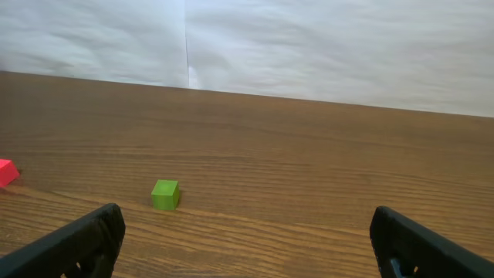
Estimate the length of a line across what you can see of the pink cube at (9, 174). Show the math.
Physical span ≈ 3.1 cm
Edges: (9, 160), (9, 182)
Span in pixels = 182 − 160 = 22 px
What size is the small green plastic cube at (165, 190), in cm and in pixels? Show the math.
Physical span ≈ 3.6 cm
Edges: (165, 180), (165, 209)
Span in pixels = 209 − 180 = 29 px
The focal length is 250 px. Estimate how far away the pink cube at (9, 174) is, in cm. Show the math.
Distance from the camera = focal length × physical span / span in pixels = 250 × 3.1 / 22 = 35.2 cm
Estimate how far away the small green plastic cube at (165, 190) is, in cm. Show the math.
Distance from the camera = focal length × physical span / span in pixels = 250 × 3.6 / 29 = 31.0 cm
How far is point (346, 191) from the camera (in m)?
0.364
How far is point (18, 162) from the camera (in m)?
0.377
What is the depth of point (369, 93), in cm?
60.2
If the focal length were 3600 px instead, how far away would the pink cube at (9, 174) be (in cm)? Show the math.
Distance from the camera = focal length × physical span / span in pixels = 3600 × 3.1 / 22 = 507.3 cm
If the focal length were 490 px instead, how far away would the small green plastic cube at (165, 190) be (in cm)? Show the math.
Distance from the camera = focal length × physical span / span in pixels = 490 × 3.6 / 29 = 60.8 cm
